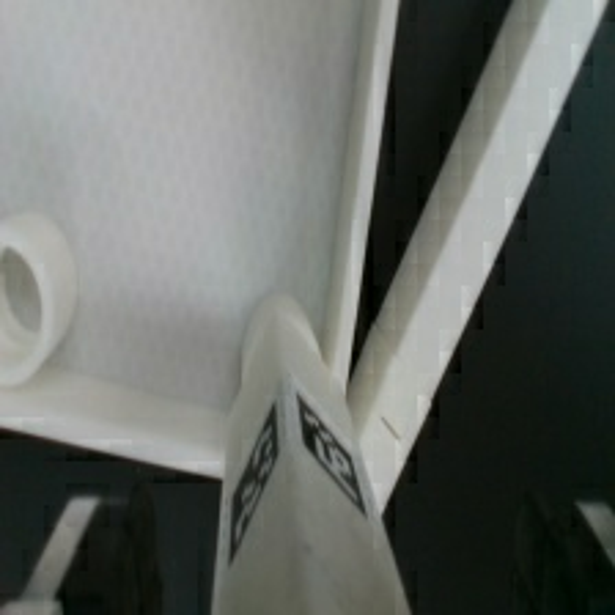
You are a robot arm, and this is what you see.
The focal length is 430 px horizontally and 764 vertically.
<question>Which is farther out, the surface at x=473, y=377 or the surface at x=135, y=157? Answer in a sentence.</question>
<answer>It would be the surface at x=473, y=377.</answer>
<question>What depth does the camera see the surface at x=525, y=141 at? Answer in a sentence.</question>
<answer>I'd estimate 17.3 cm.</answer>
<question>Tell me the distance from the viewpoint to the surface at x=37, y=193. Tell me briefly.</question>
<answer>Roughly 17.3 cm.</answer>
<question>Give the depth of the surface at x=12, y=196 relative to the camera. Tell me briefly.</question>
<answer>Approximately 17.3 cm.</answer>
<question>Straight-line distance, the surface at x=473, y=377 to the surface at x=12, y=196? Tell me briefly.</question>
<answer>Roughly 20.9 cm in a straight line.</answer>
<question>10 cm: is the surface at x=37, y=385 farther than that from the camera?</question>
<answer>Yes.</answer>
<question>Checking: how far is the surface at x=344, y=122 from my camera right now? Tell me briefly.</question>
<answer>Estimated at 18.9 cm.</answer>
